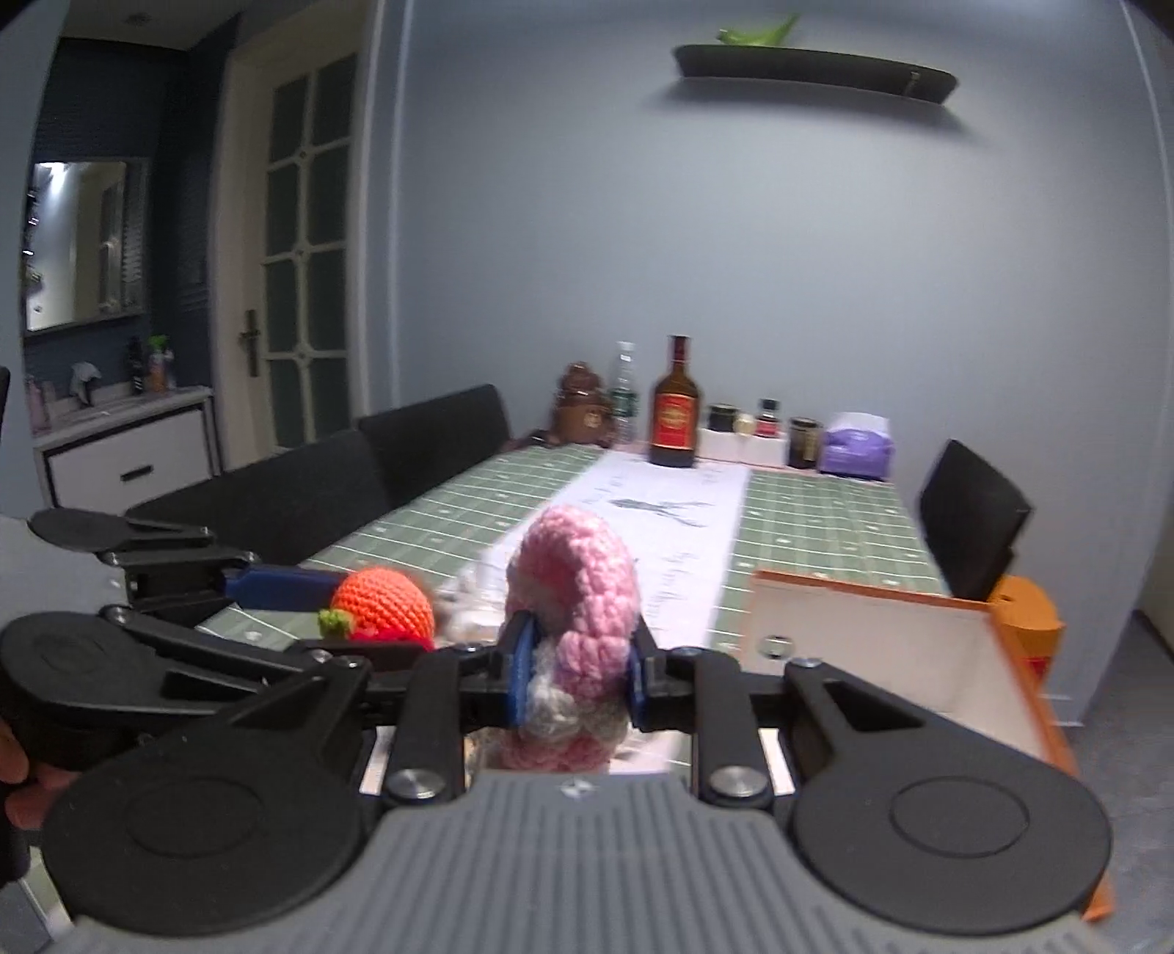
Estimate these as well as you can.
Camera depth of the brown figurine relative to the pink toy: farther.
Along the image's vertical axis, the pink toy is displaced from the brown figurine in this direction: down.
